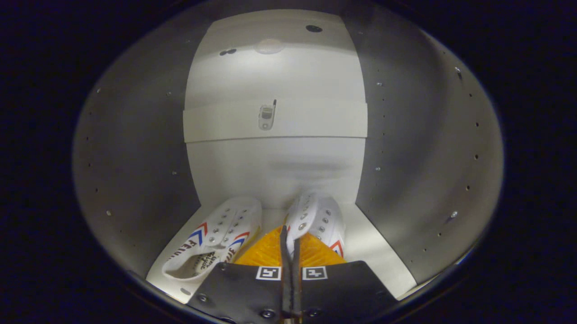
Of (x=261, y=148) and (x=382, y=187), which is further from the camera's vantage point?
(x=261, y=148)

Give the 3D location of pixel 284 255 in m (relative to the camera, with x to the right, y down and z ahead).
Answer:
(-0.006, 0.072, 0.088)

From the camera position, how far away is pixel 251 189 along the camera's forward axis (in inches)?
10.39

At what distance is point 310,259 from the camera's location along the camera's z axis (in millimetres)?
83

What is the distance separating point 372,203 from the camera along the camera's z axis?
22.0 centimetres

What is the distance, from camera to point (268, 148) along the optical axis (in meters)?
0.239

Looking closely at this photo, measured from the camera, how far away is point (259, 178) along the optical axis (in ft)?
0.844

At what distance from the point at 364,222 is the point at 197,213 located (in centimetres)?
32.1

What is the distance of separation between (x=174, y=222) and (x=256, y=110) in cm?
25.6

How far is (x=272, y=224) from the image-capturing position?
0.230 m

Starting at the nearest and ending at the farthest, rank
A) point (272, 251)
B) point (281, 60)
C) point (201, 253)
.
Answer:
point (272, 251), point (201, 253), point (281, 60)

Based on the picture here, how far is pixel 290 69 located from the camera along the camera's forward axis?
0.197 m

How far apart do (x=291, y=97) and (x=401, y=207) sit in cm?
24.6

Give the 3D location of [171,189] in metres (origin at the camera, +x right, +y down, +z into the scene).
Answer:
(-0.199, 0.041, 0.180)

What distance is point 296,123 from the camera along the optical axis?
8.93 inches

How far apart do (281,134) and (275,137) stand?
0.012 metres

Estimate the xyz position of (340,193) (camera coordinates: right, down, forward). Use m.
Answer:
(0.096, 0.058, 0.279)

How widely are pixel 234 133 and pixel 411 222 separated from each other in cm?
29.5

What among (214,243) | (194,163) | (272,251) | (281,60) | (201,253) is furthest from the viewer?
(194,163)

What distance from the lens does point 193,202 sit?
0.243 m

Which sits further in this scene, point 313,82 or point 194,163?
point 194,163

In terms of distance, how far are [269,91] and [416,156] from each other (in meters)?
0.234

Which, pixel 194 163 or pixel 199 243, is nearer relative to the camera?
pixel 199 243
